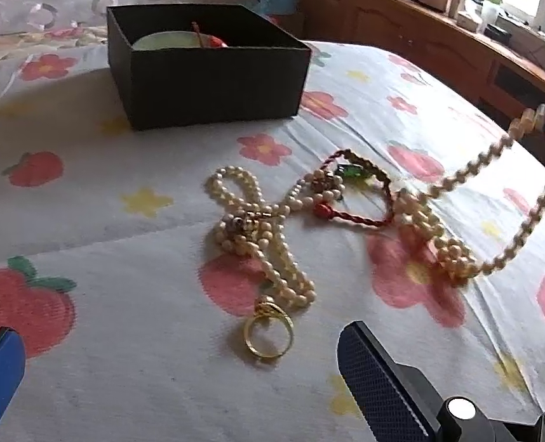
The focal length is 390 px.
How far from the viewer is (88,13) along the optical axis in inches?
66.01

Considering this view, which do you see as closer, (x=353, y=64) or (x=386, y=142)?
(x=386, y=142)

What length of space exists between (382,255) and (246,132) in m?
0.125

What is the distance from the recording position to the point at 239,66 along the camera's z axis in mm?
240

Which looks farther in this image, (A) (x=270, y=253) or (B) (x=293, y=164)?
(B) (x=293, y=164)

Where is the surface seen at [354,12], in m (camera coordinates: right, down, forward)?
(0.423, -0.944, 1.600)

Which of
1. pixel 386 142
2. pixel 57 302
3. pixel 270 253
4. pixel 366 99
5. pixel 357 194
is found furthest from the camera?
pixel 366 99

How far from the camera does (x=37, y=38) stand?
1030mm

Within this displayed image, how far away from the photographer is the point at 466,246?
22.7cm

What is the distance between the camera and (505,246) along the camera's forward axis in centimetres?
23.8

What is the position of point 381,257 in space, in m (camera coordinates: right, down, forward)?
(0.059, 0.019, 0.203)

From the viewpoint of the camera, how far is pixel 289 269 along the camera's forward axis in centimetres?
18.1

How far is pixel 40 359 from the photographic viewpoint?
12.0 centimetres

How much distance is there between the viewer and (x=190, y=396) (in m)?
0.128

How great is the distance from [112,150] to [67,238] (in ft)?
0.249

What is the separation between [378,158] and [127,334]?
0.693ft

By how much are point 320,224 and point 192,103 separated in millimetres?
115

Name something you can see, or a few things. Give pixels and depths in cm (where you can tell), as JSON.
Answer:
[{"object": "pale green bangle", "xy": [167, 40]}, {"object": "red cord bracelet", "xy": [363, 203]}, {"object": "black open box", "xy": [208, 84], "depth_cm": 23.9}, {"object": "gold ring", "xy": [267, 333]}]
